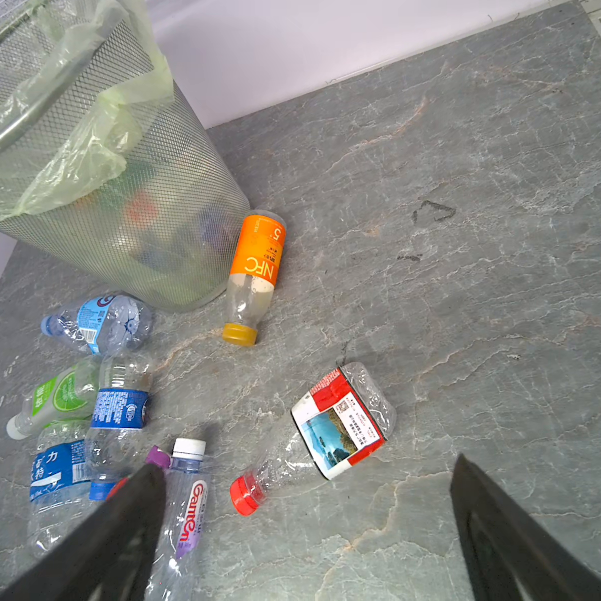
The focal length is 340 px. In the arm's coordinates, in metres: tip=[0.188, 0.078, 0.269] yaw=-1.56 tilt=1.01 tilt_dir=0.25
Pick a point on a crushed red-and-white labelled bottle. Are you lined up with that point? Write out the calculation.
Crushed red-and-white labelled bottle: at (340, 422)
Where the gripper would land if lowered straight down: (407, 484)
Offset right in the picture ≈ -0.047 m
Offset up in the picture ≈ 0.048 m
Picture right, in the arm's axes = (cos(yaw), sin(yaw)) = (cos(-1.56), sin(-1.56)) = (0.011, -1.000)
Picture up, in the arm's axes = (-sin(yaw), cos(yaw)) = (1.000, 0.011)
Move = offset right · picture right + offset up · picture up = -0.047 · (0.011, -1.000) + 0.048 · (1.000, 0.011) = (0.047, 0.048) m
Target = tip + move = (0.188, 0.078) + (0.047, 0.048) = (0.235, 0.126) m
Length of the move = √(0.047² + 0.048²) = 0.067 m
Lined up (within 0.02 m)? 0.067 ≥ 0.02, so no
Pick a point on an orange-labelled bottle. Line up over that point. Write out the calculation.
Orange-labelled bottle: at (257, 259)
Where the gripper would land if lowered straight down: (407, 484)
Offset right in the picture ≈ -0.137 m
Offset up in the picture ≈ 0.226 m
Picture right, in the arm's axes = (cos(yaw), sin(yaw)) = (cos(-1.56), sin(-1.56)) = (0.011, -1.000)
Picture up, in the arm's axes = (-sin(yaw), cos(yaw)) = (1.000, 0.011)
Move = offset right · picture right + offset up · picture up = -0.137 · (0.011, -1.000) + 0.226 · (1.000, 0.011) = (0.224, 0.139) m
Target = tip + move = (0.188, 0.078) + (0.224, 0.139) = (0.412, 0.217) m
Length of the move = √(0.224² + 0.139²) = 0.264 m
Lined up to begin with (within 0.02 m)? 0.264 ≥ 0.02, so no
